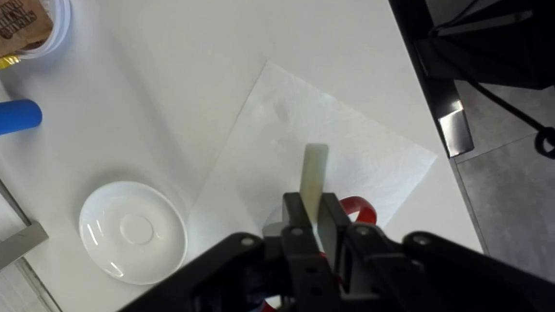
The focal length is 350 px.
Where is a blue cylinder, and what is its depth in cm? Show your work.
Position in the image: (3, 118)
Opposite edges: (1, 102), (5, 134)
Size in the image = sqrt((5 - 1)^2 + (134 - 102)^2) = 32 px
Real size: about 2.9 cm
Distance from the camera = focal length * real size / size in the image = 350 * 2.9 / 32 = 31.7 cm
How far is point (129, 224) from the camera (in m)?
0.391
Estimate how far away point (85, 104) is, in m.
0.361
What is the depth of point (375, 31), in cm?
30.4
